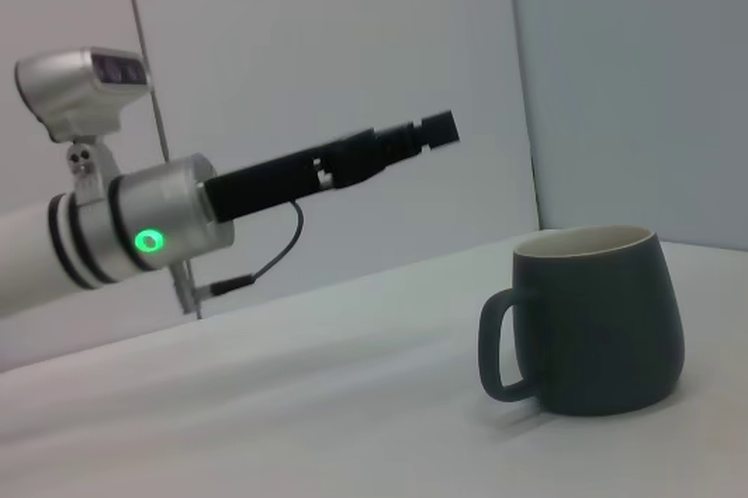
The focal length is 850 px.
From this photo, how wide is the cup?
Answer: about 0.112 meters
